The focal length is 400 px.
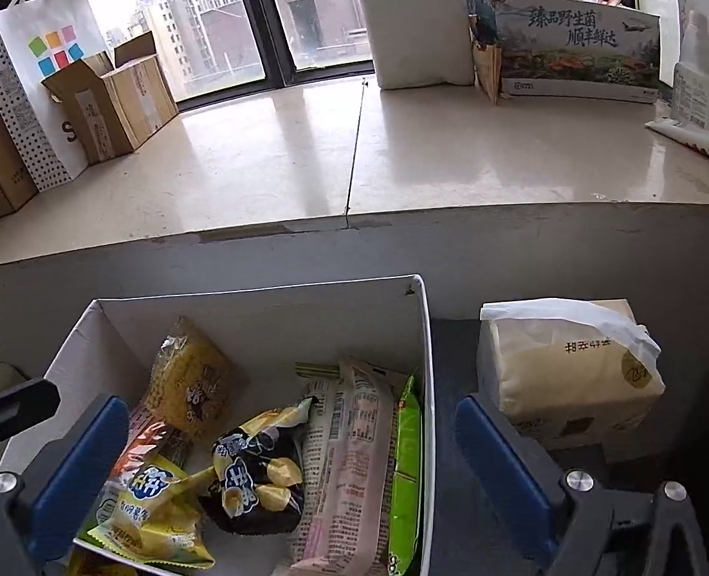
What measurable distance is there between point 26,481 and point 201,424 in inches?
10.18

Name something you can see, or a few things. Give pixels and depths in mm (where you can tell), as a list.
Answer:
- window ledge [282,161]
- tissue pack [565,367]: 236 mm

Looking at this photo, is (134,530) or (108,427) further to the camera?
(134,530)

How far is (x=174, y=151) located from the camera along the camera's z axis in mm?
555

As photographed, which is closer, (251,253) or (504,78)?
(251,253)

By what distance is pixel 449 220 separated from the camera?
0.32 meters

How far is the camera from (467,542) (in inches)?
9.17

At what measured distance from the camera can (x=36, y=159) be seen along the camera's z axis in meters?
0.55

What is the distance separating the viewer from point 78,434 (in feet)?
0.25

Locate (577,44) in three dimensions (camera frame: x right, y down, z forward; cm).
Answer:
(34.5, -34.6, 43.1)

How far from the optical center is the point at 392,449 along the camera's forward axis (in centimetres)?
25.4

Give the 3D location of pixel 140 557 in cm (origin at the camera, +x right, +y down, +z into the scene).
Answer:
(-13.9, 19.2, 19.8)

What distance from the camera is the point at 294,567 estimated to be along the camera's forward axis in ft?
0.64

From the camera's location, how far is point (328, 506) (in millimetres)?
220

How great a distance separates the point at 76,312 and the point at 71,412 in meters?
0.24

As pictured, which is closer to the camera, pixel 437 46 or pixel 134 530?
pixel 134 530

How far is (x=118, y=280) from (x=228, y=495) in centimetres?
28.9

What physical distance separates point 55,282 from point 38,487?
0.48 metres
